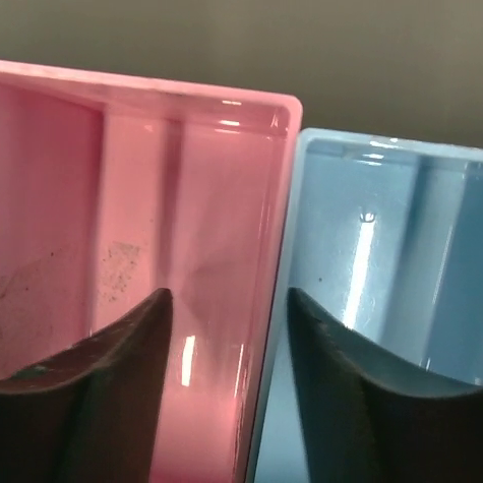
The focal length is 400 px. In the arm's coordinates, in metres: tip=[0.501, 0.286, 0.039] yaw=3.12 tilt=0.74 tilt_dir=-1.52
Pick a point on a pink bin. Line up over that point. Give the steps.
Pink bin: at (107, 188)
Spot straight below the gripper: (230, 290)
Error right in the picture ≈ -0.048 m
Error up in the picture ≈ 0.039 m
Picture right, in the arm's axes = (cos(yaw), sin(yaw)) = (cos(3.12), sin(3.12)) = (-1.000, 0.022)
Picture up, in the arm's axes = (-sin(yaw), cos(yaw)) = (-0.022, -1.000)
Move = error right × picture right + error up × picture up = -0.048 × (-1.000, 0.022) + 0.039 × (-0.022, -1.000) = (0.047, -0.040) m
Target = tip + move = (0.501, 0.286) + (0.047, -0.040) = (0.548, 0.246) m
Length of the move = √(0.047² + (-0.040)²) = 0.062 m
Lined up before the move (within 0.02 m)? 0.062 ≥ 0.02, so no
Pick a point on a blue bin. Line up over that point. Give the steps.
Blue bin: at (427, 244)
Spot straight below the gripper: (230, 290)
Error right in the picture ≈ 0.076 m
Error up in the picture ≈ 0.020 m
Picture right, in the arm's axes = (cos(yaw), sin(yaw)) = (cos(3.12), sin(3.12)) = (-1.000, 0.022)
Picture up, in the arm's axes = (-sin(yaw), cos(yaw)) = (-0.022, -1.000)
Move = error right × picture right + error up × picture up = 0.076 × (-1.000, 0.022) + 0.020 × (-0.022, -1.000) = (-0.076, -0.018) m
Target = tip + move = (0.501, 0.286) + (-0.076, -0.018) = (0.425, 0.268) m
Length of the move = √((-0.076)² + (-0.018)²) = 0.078 m
Lined up before the move (within 0.02 m)? 0.078 ≥ 0.02, so no
